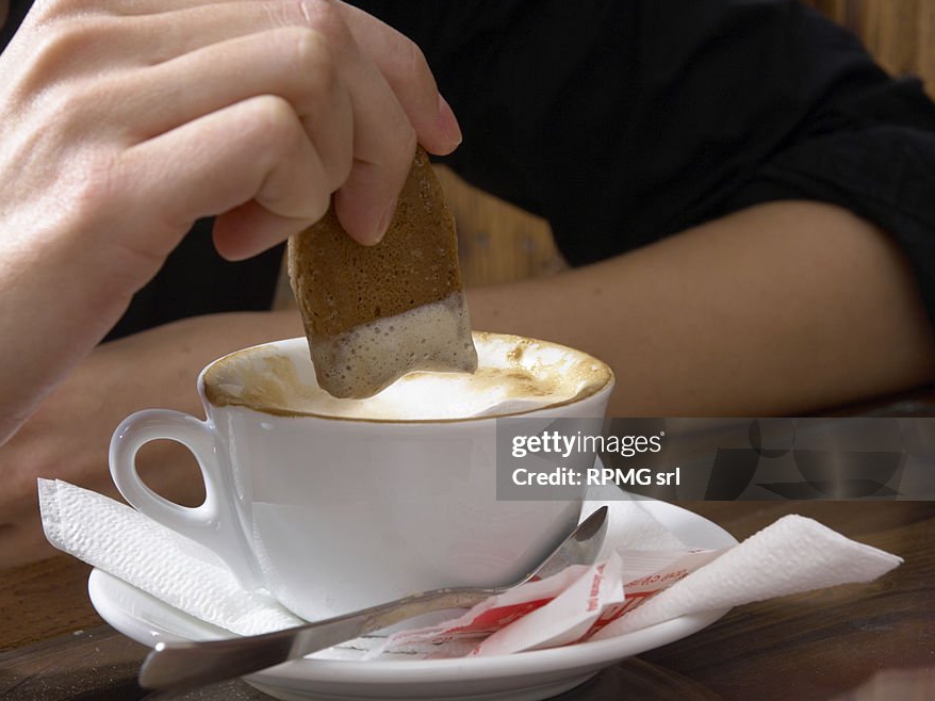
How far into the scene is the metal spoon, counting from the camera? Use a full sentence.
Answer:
The metal spoon is at a depth of 360 millimeters.
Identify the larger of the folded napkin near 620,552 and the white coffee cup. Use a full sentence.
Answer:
Physically, out of the white coffee cup and the folded napkin near 620,552, the larger is the folded napkin.
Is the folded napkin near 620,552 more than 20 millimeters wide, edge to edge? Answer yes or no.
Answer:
yes
